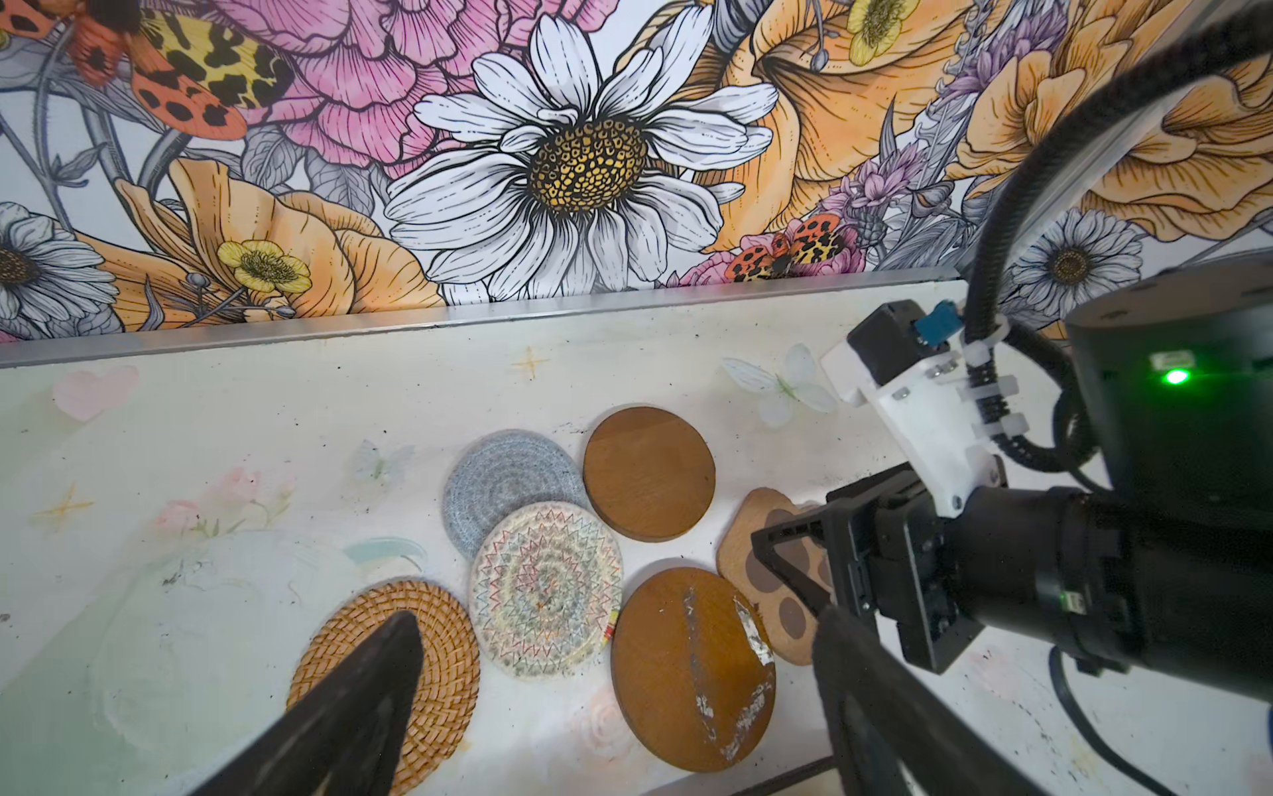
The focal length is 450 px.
The plain brown disc located at (647, 457) is roughly 11 cm across.
The z-distance from the camera to the scuffed brown disc located at (696, 681) is 29 cm.
